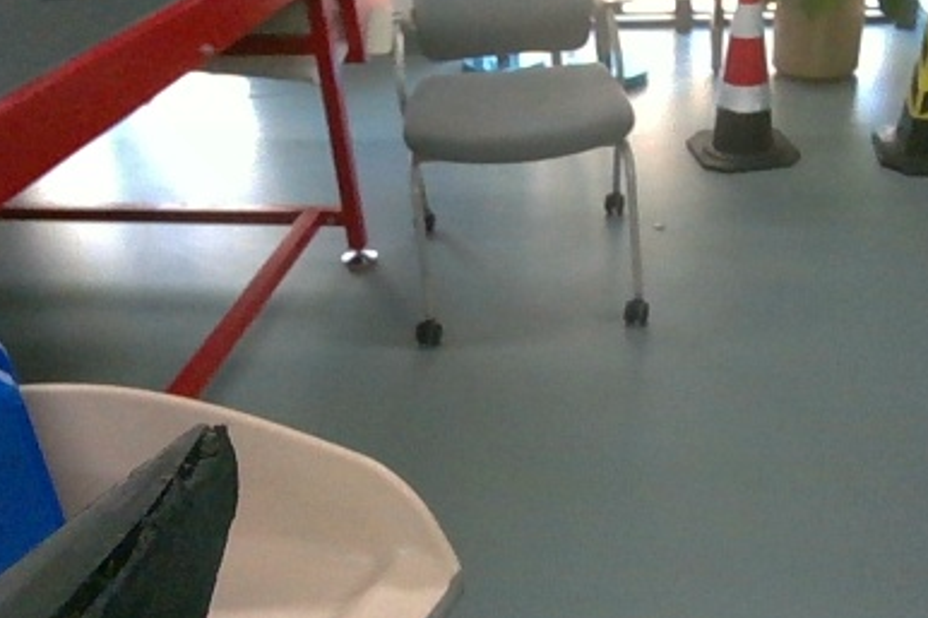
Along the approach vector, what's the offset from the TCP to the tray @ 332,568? About 11.5cm
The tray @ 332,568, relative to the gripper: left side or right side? Left
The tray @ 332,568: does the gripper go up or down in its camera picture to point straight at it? Down
